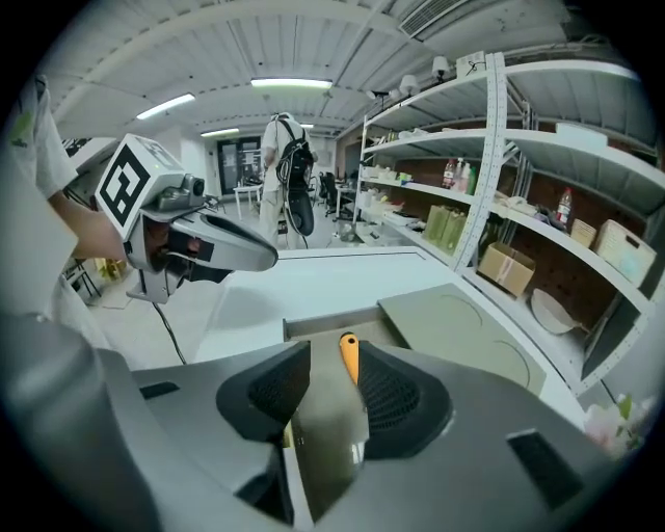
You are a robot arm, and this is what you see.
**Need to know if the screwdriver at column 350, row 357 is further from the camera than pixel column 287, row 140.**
no

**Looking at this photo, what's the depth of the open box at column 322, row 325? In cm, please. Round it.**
21 centimeters

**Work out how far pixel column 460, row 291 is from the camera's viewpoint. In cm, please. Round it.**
25 centimeters

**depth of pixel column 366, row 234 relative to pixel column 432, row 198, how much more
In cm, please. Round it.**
55 centimeters

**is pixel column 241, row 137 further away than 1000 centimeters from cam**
no

